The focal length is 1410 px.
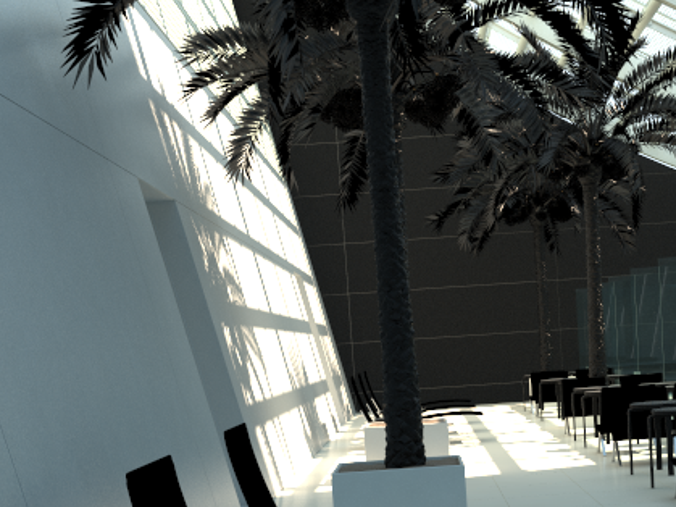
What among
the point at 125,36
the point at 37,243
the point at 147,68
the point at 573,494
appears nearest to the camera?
the point at 37,243

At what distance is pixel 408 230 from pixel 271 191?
6837 mm

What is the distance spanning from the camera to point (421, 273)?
117 feet

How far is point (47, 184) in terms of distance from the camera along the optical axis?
9.42 m

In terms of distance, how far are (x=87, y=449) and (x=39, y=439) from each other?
0.91m

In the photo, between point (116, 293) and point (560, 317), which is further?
point (560, 317)

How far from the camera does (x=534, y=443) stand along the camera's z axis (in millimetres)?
20797

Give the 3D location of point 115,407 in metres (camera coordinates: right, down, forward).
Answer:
(-1.44, 1.00, 9.19)

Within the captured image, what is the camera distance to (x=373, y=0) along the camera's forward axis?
11101mm

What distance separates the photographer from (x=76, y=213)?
1000 cm

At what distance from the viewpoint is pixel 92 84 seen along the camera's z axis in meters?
12.4

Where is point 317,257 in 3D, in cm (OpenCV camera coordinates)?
(-51, 14, 3584)

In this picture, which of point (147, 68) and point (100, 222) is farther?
point (147, 68)

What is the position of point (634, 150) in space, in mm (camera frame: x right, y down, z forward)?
(4633, -1577, 22345)

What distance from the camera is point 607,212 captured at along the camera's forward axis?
105 feet

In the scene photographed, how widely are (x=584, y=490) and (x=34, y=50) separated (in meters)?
6.82

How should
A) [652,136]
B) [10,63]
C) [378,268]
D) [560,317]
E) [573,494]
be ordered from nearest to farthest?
[10,63], [378,268], [573,494], [652,136], [560,317]

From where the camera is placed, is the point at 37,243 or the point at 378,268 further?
the point at 378,268

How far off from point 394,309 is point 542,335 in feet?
71.4

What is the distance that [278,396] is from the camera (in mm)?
18919

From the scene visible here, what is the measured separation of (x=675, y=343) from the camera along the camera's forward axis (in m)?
21.5

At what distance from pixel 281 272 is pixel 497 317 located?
1094 centimetres

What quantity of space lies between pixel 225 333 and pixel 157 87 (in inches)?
115
